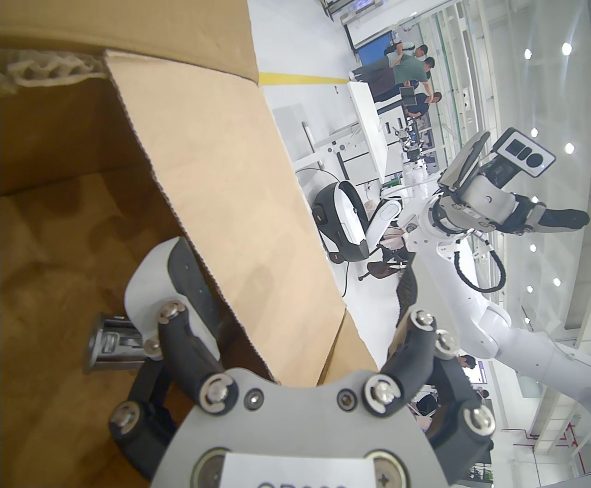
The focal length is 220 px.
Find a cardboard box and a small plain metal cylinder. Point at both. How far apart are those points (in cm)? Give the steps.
Cardboard box: at (232, 197), depth ≈ 13.2 cm
Small plain metal cylinder: at (113, 346), depth ≈ 15.4 cm
Difference in the image plane ≈ 14.1 cm
Depth difference = 15.4 - 13.2 = 2.2 cm
Straight-line distance = √(difference in the image plane² + depth difference²) = √(14.1² + 2.2²) = 14.3 cm
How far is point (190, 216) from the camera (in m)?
0.107
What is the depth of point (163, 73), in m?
0.101
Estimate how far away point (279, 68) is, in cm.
197.7
